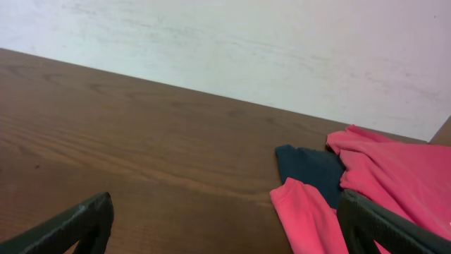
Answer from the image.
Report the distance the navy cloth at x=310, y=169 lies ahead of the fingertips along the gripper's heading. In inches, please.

9.8 in

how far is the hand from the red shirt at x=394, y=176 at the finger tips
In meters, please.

0.389 m

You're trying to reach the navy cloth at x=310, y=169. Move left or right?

right

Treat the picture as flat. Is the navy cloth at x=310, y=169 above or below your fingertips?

above

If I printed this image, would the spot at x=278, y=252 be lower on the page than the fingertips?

yes

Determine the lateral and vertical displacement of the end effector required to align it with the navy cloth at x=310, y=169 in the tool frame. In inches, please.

right 5.7 in, down 6.1 in

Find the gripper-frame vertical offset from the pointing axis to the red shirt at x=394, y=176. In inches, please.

down 6.1 in

